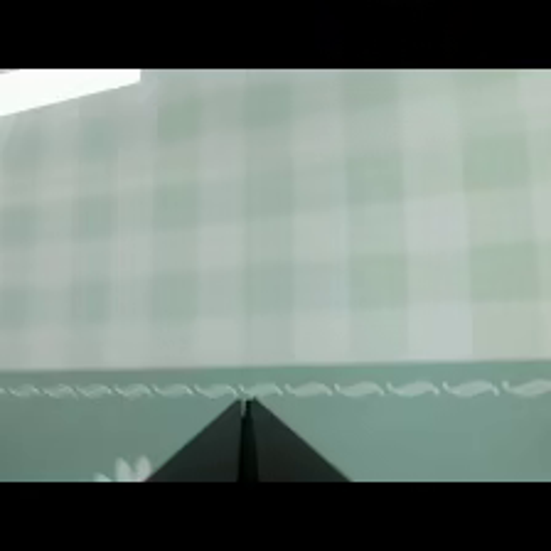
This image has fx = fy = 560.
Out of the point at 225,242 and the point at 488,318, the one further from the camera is the point at 225,242.
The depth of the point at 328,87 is 454 mm.
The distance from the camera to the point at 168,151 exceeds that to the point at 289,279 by 67 mm.
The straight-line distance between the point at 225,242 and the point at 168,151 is 110 mm.
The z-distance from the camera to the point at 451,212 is 401 mm.
